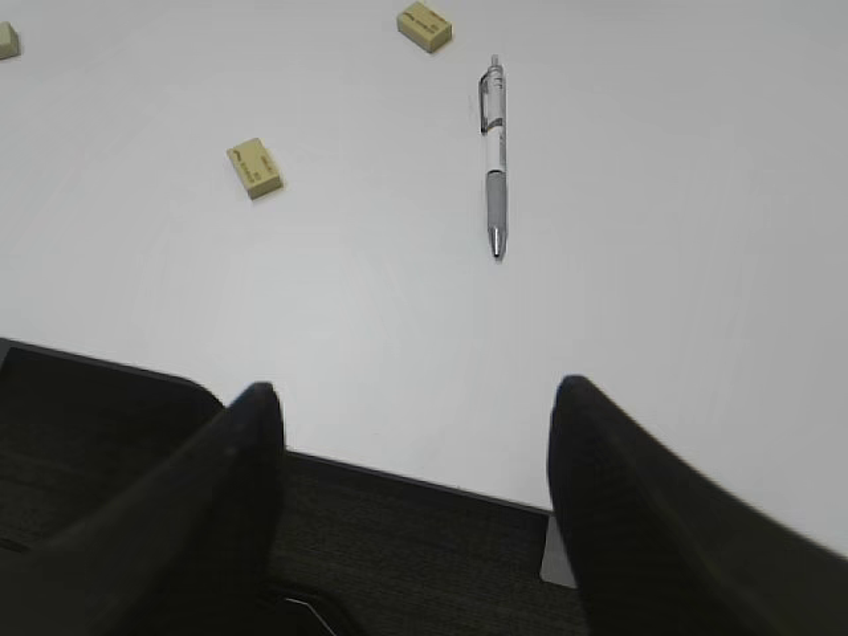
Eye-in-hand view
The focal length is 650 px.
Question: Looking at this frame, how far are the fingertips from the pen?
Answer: 29.3 centimetres

